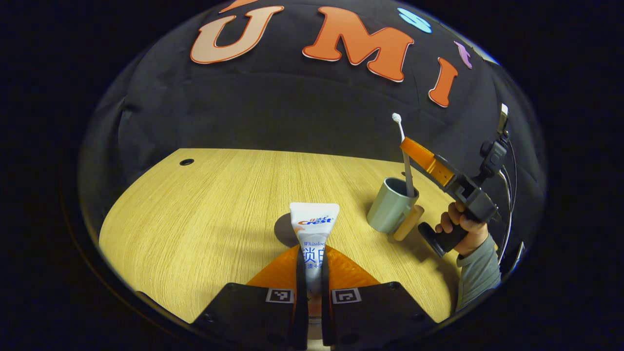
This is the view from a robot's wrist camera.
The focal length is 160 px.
Input: Need to know if point (227, 85) is further from the camera than point (231, 257). (Y/N)
Output: Y
Input: How far is point (347, 198) from where the picture was taken?
Output: The camera depth at point (347, 198) is 42.4 centimeters.
Input: Going by depth from the camera, is point (234, 229) the nearer one relative to point (331, 103)? (Y/N)
Output: Y
Input: How far back from the lens is point (247, 100)?
Output: Point (247, 100) lies at roughly 46.1 centimeters from the camera.
